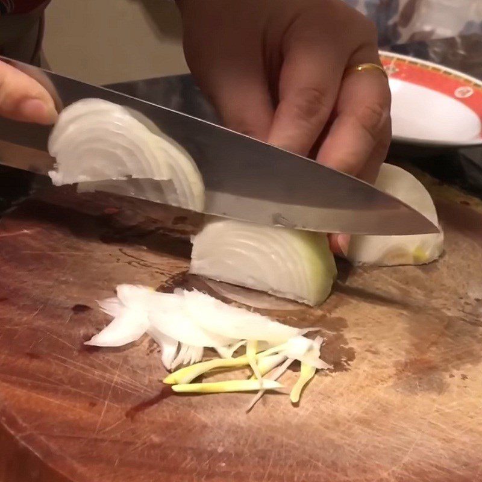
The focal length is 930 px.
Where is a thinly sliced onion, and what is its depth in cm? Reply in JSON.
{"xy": [122, 155], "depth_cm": 42.2}
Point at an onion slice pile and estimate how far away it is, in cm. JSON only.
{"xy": [204, 331], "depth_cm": 40.5}
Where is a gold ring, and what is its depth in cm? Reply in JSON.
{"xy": [366, 68], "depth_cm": 46.1}
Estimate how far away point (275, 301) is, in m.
0.437
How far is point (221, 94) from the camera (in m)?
0.462
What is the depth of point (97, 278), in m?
0.436
